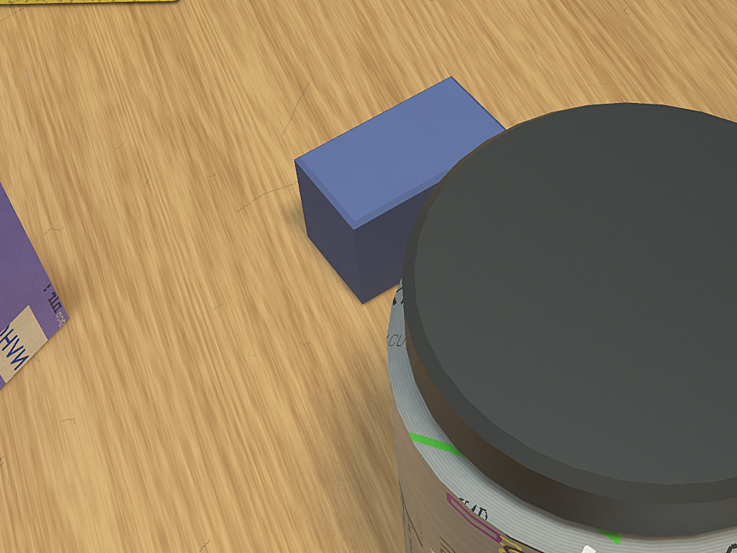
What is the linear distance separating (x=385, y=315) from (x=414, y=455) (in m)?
0.12

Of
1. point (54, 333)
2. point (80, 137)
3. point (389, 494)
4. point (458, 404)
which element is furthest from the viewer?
point (80, 137)

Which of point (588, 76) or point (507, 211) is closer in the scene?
point (507, 211)

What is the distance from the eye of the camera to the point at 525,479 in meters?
0.16

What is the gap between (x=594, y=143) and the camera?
0.19 m

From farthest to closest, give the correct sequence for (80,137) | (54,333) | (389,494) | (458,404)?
(80,137), (54,333), (389,494), (458,404)

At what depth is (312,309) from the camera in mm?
312

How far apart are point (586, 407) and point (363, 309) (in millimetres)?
153

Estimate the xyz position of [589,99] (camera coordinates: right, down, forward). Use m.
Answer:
(0.068, -0.055, 0.350)

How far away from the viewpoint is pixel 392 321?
7.68 inches

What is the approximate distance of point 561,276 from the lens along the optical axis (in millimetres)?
175

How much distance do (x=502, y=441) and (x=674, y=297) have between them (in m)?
0.04

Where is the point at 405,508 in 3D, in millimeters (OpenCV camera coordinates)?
(7, 45, 220)

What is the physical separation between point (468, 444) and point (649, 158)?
57 millimetres

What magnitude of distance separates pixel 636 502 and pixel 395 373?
4.9 cm

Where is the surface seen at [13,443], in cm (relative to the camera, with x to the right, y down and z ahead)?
(-9.2, 4.3, 29.4)

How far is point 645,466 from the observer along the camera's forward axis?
0.16 metres

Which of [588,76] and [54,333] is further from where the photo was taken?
[588,76]

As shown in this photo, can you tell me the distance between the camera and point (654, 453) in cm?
15.7

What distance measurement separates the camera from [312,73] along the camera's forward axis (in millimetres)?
364

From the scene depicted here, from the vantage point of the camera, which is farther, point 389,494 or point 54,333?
point 54,333

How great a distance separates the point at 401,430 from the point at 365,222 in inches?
4.02

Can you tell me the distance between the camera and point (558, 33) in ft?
1.21
